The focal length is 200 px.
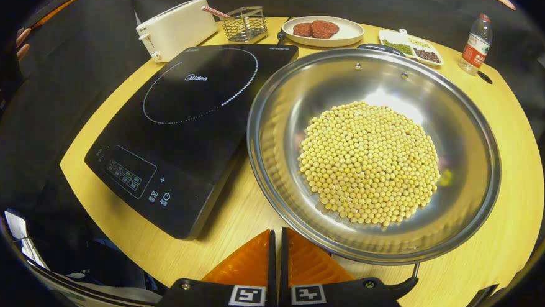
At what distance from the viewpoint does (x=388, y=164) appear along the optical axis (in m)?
0.19

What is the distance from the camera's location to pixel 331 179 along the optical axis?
0.20 meters

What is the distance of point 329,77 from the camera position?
23.6 cm

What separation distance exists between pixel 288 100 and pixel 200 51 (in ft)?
0.90

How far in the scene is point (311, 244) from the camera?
117mm

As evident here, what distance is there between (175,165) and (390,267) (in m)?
0.26

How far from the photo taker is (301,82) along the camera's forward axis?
8.89 inches

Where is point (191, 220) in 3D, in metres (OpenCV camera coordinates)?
(-0.075, 0.071, 0.166)

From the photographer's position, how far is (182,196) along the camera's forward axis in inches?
7.09

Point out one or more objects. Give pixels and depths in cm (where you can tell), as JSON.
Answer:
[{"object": "table", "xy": [503, 245]}, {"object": "divided dish", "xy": [410, 48], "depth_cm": 33.2}]

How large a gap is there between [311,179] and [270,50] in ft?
0.84

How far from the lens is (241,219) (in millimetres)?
209

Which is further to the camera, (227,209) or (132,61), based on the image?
(132,61)

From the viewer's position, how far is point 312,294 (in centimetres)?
6.2

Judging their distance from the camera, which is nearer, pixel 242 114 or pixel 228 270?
pixel 228 270

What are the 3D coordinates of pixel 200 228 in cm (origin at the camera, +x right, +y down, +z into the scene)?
(-7.0, 8.2, 17.1)

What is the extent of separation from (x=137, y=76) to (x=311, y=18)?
55.2 cm
